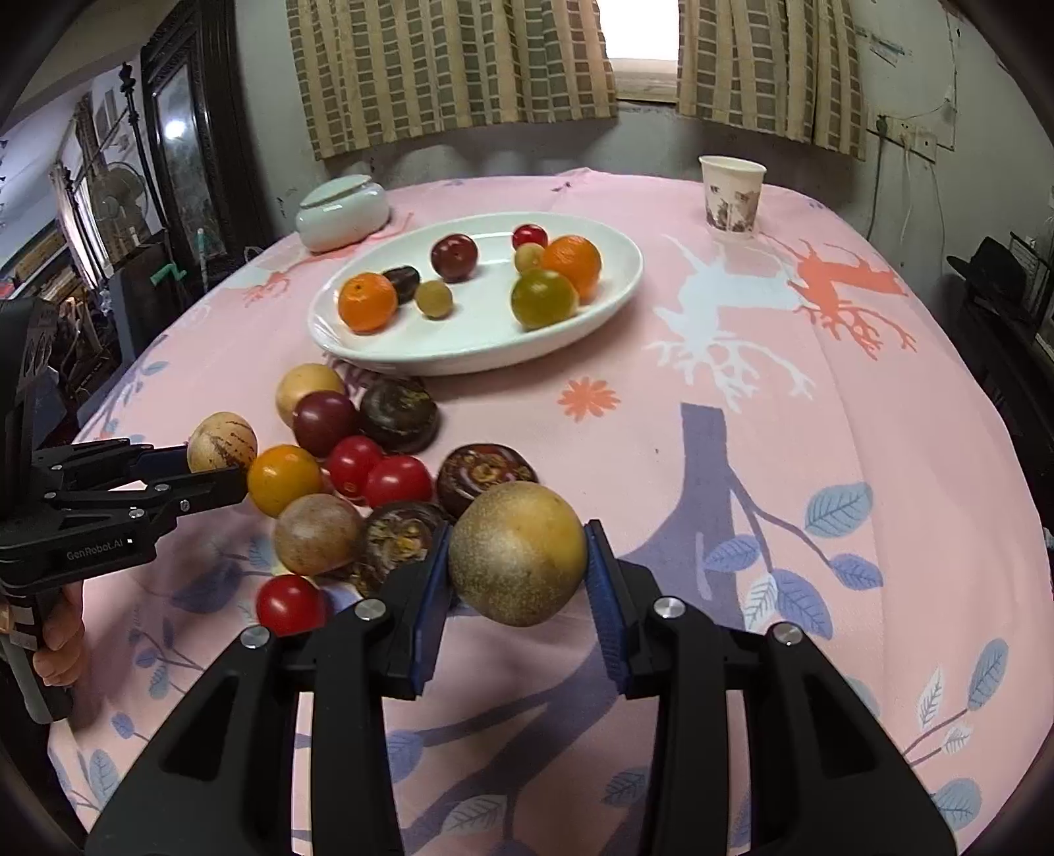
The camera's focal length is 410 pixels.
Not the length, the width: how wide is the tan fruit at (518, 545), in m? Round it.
around 0.04 m
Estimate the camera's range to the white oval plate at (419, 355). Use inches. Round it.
around 8 in
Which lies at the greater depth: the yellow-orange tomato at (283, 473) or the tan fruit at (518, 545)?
the yellow-orange tomato
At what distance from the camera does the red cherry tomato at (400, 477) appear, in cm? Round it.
around 17 cm
